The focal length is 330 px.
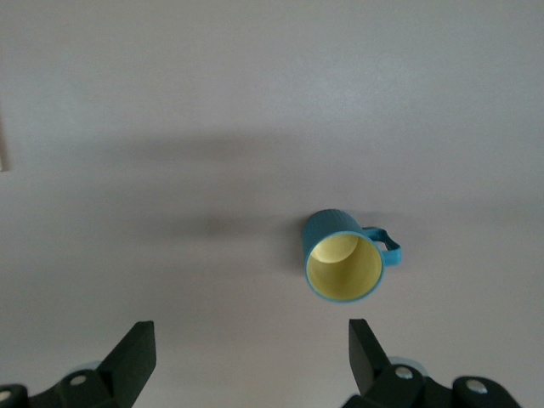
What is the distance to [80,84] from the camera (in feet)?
1.276

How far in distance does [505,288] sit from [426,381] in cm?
43.8

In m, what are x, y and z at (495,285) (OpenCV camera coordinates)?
(0.302, 0.109, 0.443)

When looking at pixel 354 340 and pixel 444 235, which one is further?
pixel 444 235

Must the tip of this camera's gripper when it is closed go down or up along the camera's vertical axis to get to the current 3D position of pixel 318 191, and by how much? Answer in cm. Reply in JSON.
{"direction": "up", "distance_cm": 7.7}

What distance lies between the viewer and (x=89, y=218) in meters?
0.434

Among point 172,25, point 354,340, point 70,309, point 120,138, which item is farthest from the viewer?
point 70,309

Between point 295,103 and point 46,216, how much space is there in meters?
0.358

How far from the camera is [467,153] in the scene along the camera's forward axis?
0.398 meters

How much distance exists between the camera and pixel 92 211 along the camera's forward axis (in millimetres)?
430

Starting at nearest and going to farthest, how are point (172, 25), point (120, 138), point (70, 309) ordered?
point (172, 25)
point (120, 138)
point (70, 309)

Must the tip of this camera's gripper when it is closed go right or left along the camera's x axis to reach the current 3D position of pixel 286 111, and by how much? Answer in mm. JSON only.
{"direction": "right", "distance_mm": 26}

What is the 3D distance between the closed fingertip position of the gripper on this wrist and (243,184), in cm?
26.8

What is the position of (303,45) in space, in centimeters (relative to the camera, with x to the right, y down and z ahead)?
(3.4, -18.2, 37.2)

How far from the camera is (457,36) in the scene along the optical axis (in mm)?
365

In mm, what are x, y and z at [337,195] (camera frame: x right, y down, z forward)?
(81, -12, 417)

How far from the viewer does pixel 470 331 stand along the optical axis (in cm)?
46.3

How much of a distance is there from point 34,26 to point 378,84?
15.79 inches

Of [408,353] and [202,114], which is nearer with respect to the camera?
[202,114]

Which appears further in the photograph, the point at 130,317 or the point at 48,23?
the point at 130,317

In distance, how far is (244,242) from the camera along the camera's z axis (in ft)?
1.432

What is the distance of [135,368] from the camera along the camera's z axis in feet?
0.419

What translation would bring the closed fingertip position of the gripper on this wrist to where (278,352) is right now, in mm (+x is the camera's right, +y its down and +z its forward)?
(17, 156, 317)

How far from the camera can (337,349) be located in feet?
1.565

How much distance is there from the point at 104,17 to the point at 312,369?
0.534m

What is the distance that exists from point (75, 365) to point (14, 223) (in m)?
0.231

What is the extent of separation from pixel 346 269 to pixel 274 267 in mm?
97
